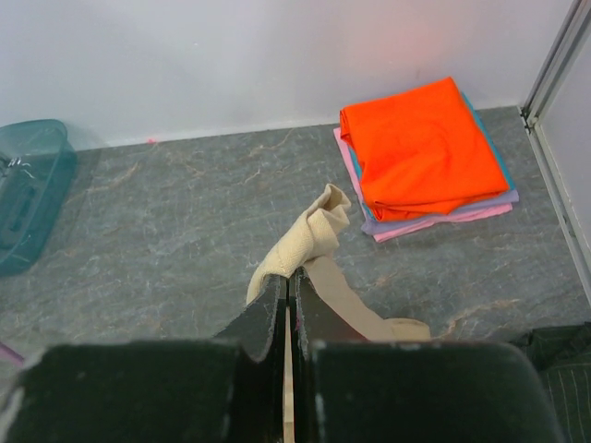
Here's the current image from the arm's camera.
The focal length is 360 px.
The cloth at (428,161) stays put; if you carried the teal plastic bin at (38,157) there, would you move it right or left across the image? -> Right
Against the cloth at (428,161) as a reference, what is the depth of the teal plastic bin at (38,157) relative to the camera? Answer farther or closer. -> Farther
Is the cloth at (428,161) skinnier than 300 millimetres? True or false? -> True
